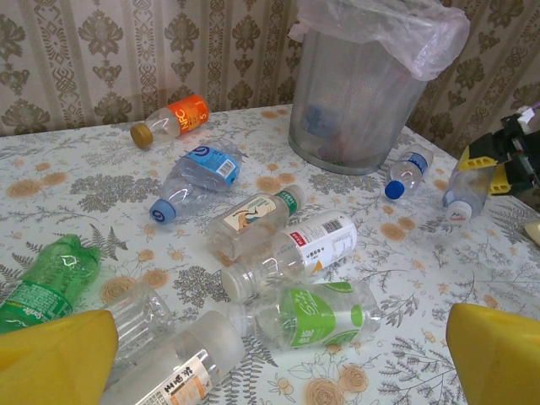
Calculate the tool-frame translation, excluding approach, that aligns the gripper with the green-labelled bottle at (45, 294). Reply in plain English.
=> In the end effector's frame, pointing the fingers straight at the green-labelled bottle at (45, 294) calls for a shift of 210mm left and 134mm down.
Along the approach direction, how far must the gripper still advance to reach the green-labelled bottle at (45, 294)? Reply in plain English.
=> Projected onto the approach axis, the distance from the fingertips to the green-labelled bottle at (45, 294) comes to 161mm.
